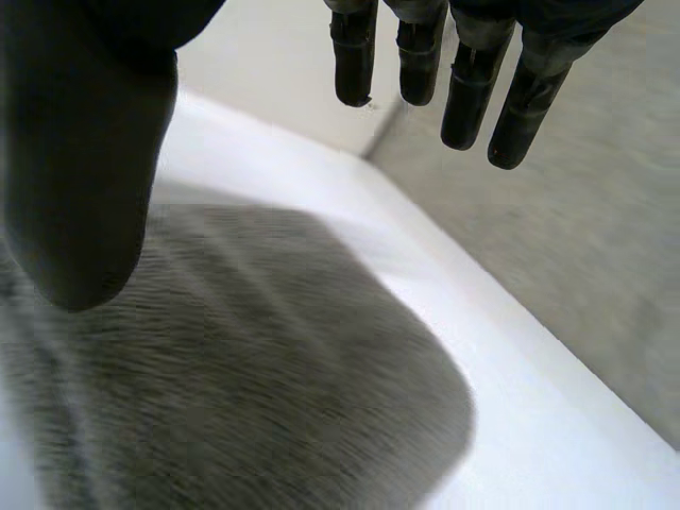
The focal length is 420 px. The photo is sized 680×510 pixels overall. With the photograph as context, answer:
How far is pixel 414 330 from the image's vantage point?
0.397 metres

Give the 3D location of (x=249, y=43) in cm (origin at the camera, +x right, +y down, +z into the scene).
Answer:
(-13.8, -32.9, 65.7)

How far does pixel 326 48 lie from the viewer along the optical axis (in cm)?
73.0

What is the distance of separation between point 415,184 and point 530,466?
0.600m

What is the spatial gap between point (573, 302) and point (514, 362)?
0.716 ft

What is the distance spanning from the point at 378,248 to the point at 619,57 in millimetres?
464

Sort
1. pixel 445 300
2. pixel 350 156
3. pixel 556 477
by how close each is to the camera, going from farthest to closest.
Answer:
pixel 350 156
pixel 445 300
pixel 556 477

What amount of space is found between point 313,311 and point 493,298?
1.256ft

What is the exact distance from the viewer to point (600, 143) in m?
0.613

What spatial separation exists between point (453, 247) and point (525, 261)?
0.119 metres

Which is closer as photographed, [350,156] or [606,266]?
[606,266]

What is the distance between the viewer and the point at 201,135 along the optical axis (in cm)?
53.2

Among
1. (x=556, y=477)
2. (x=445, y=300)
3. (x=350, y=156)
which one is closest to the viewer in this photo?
(x=556, y=477)

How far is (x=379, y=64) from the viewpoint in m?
0.800

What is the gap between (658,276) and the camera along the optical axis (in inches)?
21.57

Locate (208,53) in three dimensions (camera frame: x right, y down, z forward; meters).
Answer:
(-0.195, -0.304, 0.638)

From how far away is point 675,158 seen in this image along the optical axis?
0.548 metres

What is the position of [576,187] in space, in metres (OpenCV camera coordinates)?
(0.364, -0.097, 0.630)

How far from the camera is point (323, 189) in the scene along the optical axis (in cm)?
59.9

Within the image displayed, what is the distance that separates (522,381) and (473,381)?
92 mm

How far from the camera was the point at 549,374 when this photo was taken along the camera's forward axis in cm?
49.6

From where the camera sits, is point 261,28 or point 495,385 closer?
point 495,385

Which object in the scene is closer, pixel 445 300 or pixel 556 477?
pixel 556 477
